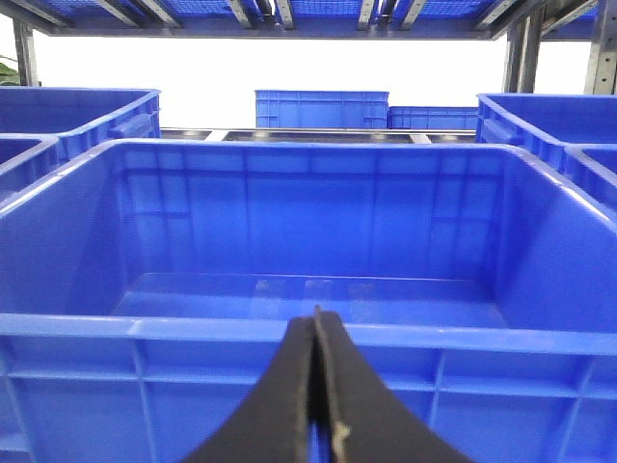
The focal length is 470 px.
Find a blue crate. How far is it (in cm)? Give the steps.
Position in the image: (281, 108)
Opposite edges: (256, 108), (386, 110)
Span in pixels = sqrt((386 - 256)**2 + (110 - 108)**2) = 130 px
Real span ~ 42.3 cm
Depth = focal length * real span / span in pixels = 470 * 42.3 / 130 = 152.9 cm
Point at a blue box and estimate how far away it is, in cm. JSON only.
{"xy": [401, 116], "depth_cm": 189.1}
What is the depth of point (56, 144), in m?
0.496
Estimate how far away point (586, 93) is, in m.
1.307
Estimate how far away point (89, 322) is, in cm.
21.9
